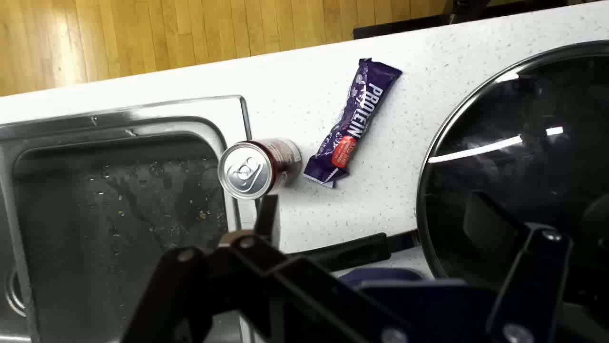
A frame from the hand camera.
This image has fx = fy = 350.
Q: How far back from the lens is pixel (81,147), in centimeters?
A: 51.6 cm
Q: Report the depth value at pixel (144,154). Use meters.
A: 0.598 m
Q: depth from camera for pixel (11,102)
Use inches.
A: 20.2 in
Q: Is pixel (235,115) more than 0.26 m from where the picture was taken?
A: yes
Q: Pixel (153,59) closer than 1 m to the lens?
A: no
